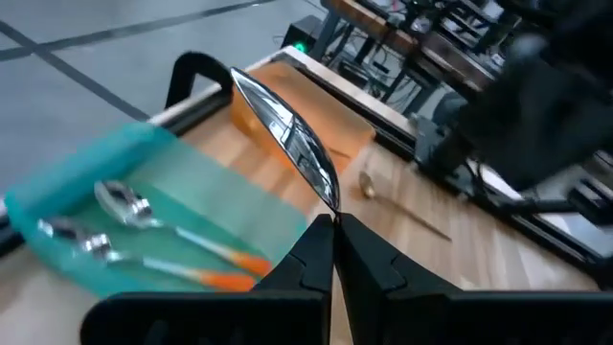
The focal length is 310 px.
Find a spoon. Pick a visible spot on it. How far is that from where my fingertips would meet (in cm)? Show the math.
Where the fingertips would meet: pixel (337, 229), depth ≈ 11.0 cm
Spoon: pixel (126, 206), depth ≈ 26.2 cm
Forward = object depth - fingertip depth = 26.2 - 11.0 = 15.2 cm
Right of the fingertips ≈ -16.5 cm
Down from the fingertips ≈ 0.8 cm
Total distance = √(forward² + right² + down²) = √(15.2² + (-16.5)² + 0.8²) = 22.4 cm
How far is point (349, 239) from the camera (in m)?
0.084
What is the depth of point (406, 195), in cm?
50.1
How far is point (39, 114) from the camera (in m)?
1.357
